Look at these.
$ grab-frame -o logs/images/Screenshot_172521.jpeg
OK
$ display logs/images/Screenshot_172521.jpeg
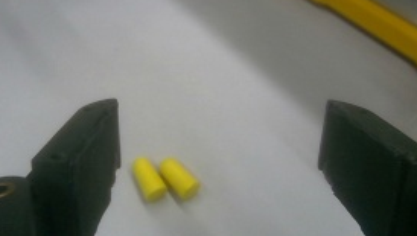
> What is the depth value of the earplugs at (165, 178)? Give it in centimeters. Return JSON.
{"value_cm": 18.6}
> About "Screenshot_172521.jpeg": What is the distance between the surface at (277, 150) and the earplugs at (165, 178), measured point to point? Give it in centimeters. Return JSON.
{"value_cm": 6.9}
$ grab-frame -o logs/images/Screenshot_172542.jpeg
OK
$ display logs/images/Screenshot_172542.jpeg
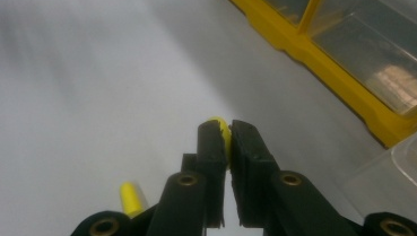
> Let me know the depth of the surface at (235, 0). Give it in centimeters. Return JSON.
{"value_cm": 28.2}
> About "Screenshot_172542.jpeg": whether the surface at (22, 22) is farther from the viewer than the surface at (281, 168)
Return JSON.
{"value": true}
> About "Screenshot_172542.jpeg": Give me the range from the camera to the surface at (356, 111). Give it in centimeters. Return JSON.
{"value_cm": 21.2}
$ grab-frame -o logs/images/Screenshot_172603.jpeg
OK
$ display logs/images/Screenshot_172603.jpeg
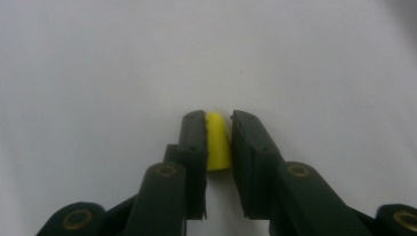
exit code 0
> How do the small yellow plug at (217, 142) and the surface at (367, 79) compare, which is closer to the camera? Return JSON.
{"value": "small yellow plug at (217, 142)"}
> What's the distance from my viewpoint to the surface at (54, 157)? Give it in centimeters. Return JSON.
{"value_cm": 11.2}
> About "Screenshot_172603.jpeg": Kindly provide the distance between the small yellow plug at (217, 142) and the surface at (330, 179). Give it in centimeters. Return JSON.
{"value_cm": 5.8}
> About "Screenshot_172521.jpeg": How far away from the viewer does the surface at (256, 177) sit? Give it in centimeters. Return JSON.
{"value_cm": 19.1}
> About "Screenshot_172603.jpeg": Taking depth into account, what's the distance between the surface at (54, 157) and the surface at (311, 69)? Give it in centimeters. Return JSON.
{"value_cm": 12.8}
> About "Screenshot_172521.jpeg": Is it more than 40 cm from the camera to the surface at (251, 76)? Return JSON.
{"value": false}
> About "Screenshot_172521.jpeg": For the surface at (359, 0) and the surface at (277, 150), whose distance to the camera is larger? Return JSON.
{"value": "surface at (359, 0)"}
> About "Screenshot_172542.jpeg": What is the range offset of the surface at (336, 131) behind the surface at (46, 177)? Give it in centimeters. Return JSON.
{"value_cm": 3.0}
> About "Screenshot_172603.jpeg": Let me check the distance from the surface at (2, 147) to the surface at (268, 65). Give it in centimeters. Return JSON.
{"value_cm": 13.2}
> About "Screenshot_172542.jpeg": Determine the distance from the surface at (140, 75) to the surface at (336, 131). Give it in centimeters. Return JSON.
{"value_cm": 18.6}
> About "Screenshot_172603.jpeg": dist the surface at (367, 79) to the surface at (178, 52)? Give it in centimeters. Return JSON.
{"value_cm": 9.1}
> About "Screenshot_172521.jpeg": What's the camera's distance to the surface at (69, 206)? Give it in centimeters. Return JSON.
{"value_cm": 6.6}
